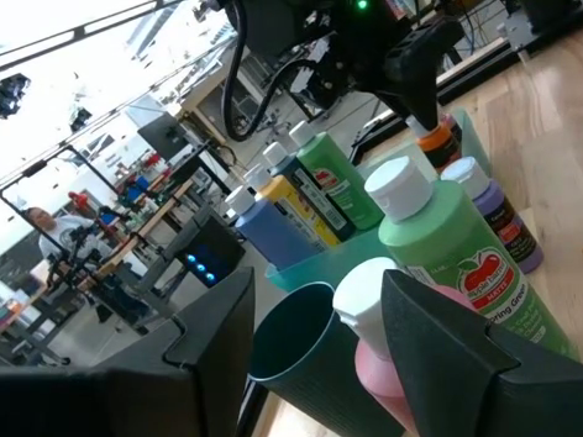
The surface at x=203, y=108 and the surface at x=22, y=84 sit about 1.85 m from each other.
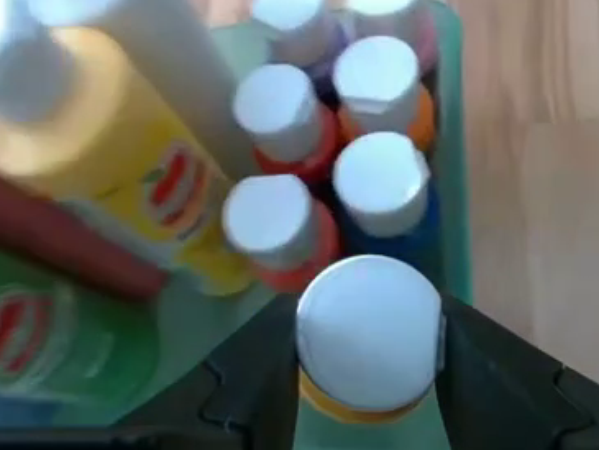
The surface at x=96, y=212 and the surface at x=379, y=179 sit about 0.09 m from each other.
